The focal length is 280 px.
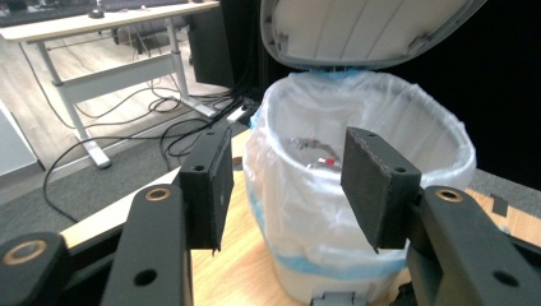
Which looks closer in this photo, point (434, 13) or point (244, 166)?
point (434, 13)

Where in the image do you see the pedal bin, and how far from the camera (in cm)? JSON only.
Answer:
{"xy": [306, 282], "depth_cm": 32.9}

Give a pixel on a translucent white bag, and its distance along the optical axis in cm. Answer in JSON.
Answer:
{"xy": [384, 107], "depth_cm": 34.8}

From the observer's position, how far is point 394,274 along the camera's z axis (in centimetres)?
31.6

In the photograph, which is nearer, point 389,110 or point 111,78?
point 389,110

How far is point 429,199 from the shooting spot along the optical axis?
71 millimetres

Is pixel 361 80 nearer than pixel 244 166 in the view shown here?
No

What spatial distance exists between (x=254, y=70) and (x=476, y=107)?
1.334m

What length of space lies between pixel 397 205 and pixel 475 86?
1.205 metres

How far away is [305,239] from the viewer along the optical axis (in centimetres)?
24.3

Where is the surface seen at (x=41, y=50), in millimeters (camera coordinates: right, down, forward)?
(-1216, -547, 1459)

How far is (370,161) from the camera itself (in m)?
0.090

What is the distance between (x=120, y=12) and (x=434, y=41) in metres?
1.582

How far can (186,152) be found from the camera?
1.665 m

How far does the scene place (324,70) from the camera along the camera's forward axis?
0.360 metres

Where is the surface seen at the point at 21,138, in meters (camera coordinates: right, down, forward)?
(-1.295, -0.078, 1.426)

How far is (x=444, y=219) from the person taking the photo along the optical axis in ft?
0.209

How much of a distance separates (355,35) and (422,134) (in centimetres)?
13.3

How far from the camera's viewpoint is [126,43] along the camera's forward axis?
10.785ft
